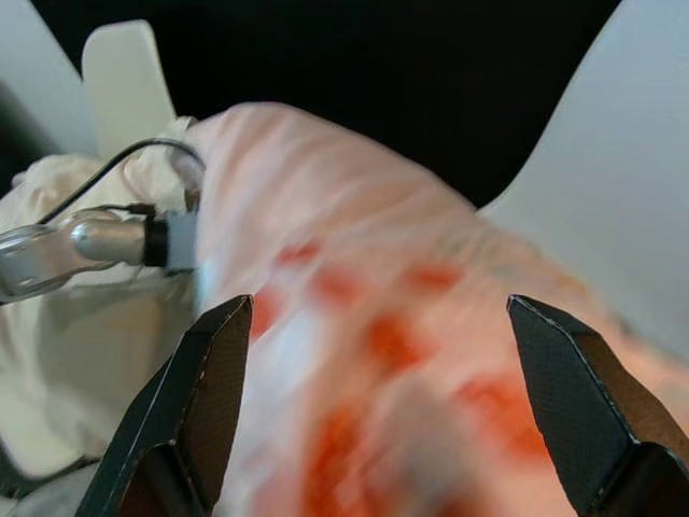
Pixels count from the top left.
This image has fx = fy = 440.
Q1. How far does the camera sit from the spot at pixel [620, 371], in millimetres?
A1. That's 77 millimetres.

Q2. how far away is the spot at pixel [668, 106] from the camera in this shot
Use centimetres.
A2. Approximately 36.5 centimetres.

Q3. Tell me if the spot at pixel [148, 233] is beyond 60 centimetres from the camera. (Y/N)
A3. N

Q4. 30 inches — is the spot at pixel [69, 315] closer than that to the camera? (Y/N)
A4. Y

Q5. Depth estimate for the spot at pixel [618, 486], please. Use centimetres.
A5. The spot at pixel [618, 486] sits about 7.2 centimetres away.

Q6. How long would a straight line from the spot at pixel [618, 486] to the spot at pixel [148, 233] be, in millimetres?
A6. Close to 402 millimetres.

